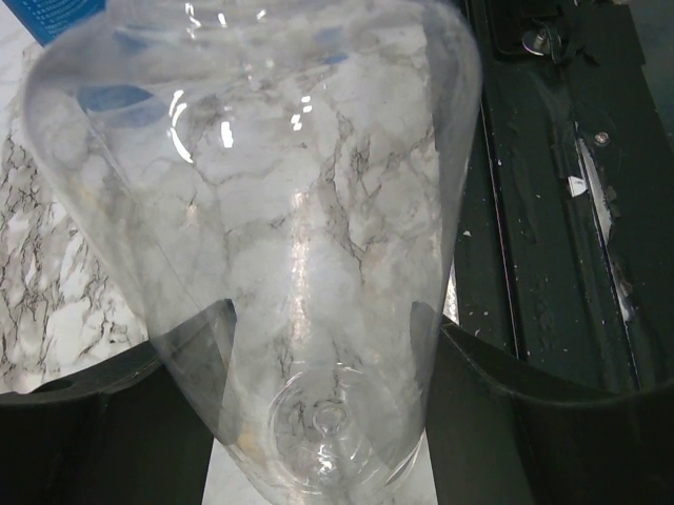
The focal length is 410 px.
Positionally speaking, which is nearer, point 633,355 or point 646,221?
point 633,355

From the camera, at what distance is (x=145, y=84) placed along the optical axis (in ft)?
1.11

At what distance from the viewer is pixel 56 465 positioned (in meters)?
0.06

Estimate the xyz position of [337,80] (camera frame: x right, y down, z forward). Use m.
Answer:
(-0.002, -0.150, 0.347)

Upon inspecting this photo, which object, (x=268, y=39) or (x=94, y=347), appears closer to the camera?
(x=94, y=347)

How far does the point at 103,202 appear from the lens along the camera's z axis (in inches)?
12.12

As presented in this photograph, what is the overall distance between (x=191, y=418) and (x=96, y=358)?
0.20 m

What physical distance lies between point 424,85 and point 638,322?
23.8cm

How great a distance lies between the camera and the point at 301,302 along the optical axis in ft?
0.89

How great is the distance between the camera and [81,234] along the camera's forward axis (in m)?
0.30

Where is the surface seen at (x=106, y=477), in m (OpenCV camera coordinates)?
(-0.039, 0.037, 0.069)

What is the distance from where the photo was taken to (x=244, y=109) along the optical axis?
33.5cm

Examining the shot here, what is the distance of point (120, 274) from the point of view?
28.8 centimetres

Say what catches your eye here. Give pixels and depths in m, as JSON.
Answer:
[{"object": "bottle", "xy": [305, 201], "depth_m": 0.299}]

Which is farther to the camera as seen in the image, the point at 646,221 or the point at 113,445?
the point at 646,221

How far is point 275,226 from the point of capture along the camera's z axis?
0.29m

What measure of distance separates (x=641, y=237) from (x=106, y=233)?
0.37m

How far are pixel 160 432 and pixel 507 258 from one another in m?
0.25
